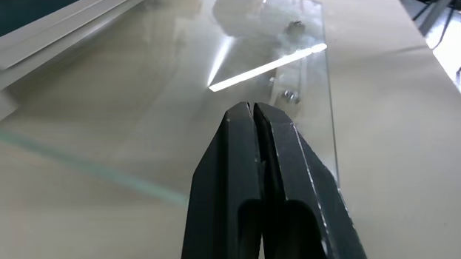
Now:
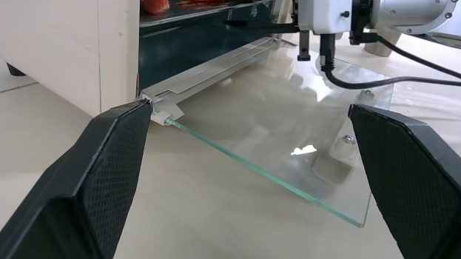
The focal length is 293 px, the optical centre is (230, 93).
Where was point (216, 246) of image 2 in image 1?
out of view
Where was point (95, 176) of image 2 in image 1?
on the gripper
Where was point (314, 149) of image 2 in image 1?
hidden
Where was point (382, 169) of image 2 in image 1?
on the gripper
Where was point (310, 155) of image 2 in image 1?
hidden
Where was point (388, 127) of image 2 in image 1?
on the gripper
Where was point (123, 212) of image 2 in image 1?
on the gripper
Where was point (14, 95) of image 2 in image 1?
out of view
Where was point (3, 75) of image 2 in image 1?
out of view
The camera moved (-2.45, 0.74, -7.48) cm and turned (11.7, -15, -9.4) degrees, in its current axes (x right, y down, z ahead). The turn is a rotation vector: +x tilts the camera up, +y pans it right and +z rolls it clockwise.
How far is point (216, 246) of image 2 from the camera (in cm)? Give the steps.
In image 1: out of view, so can't triangulate
Depth by eye ≈ 16.9 cm
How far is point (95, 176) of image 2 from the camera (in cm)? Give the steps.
In image 1: it moves with the camera, so can't triangulate
Depth by eye ≈ 6.1 cm
